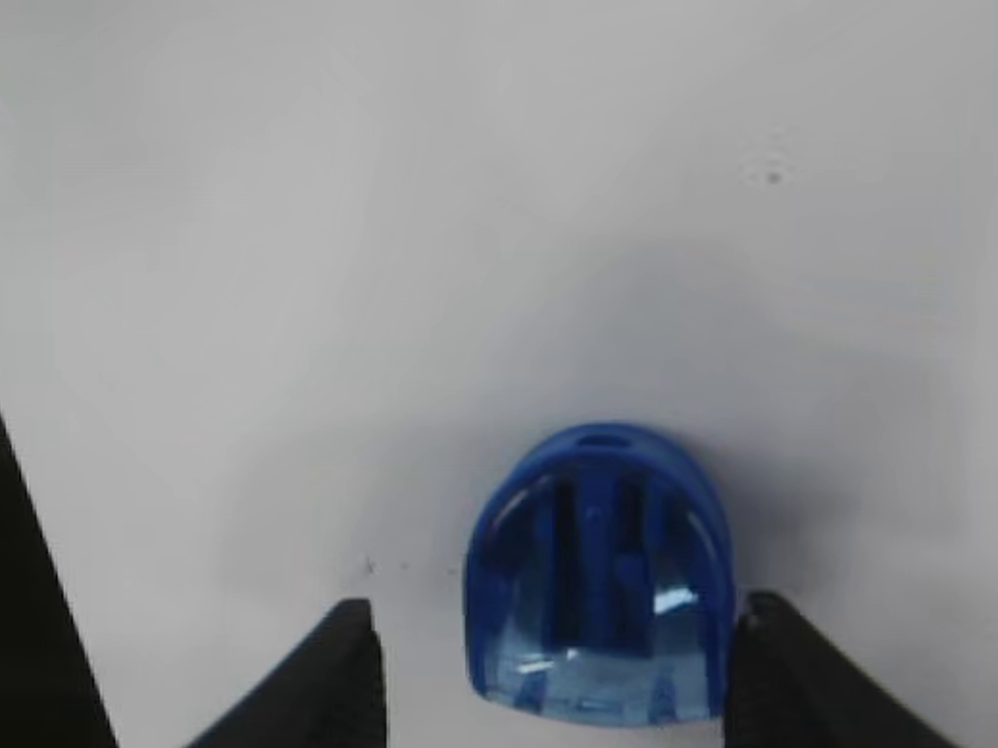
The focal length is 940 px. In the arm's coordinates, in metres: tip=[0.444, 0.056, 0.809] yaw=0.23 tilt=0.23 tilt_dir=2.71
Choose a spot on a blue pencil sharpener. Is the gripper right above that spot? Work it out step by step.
Blue pencil sharpener: at (598, 572)
Spot straight below the gripper: (558, 594)
Error right in the image ≈ 0.005 m
Error up in the image ≈ 0.004 m
Image right, in the arm's axes = (cos(yaw), sin(yaw)) = (cos(0.23), sin(0.23)) = (0.974, 0.228)
Image up, in the arm's axes = (-sin(yaw), cos(yaw)) = (-0.228, 0.974)
Move = error right * image right + error up * image up = 0.005 * (0.974, 0.228) + 0.004 * (-0.228, 0.974) = (0.004, 0.005) m
Target = tip + move = (0.444, 0.056) + (0.004, 0.005) = (0.448, 0.061) m
Distance to move = sqrt(0.004^2 + 0.005^2) = 0.006 m
Lined up (within 0.02 m)? 0.006 < 0.02, so yes
